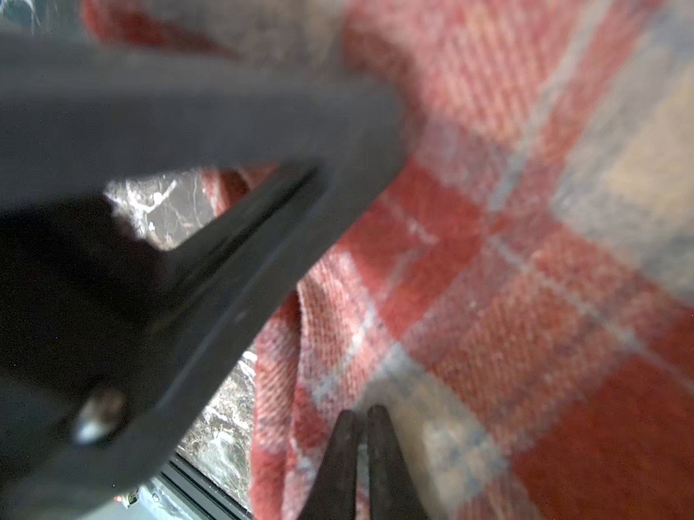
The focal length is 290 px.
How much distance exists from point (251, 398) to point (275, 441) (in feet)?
0.291

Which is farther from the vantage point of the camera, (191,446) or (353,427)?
(191,446)

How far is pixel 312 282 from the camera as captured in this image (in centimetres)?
11.1

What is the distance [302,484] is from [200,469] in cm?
21.5

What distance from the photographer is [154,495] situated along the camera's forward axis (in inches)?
12.59

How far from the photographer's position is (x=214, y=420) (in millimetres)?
233

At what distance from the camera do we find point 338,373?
106 mm

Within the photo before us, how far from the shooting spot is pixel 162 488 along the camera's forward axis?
31.5cm

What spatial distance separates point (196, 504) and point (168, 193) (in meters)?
0.283

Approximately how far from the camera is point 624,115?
0.150ft

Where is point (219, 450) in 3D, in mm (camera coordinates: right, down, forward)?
(-102, 144, 242)

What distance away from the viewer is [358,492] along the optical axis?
0.275 ft

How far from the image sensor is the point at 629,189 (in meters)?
0.050

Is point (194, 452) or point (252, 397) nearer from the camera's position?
point (252, 397)

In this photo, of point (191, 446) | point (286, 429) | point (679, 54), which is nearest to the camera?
point (679, 54)

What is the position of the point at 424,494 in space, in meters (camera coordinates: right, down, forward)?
(0.025, 0.069, 0.091)

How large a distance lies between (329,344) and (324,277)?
23 millimetres
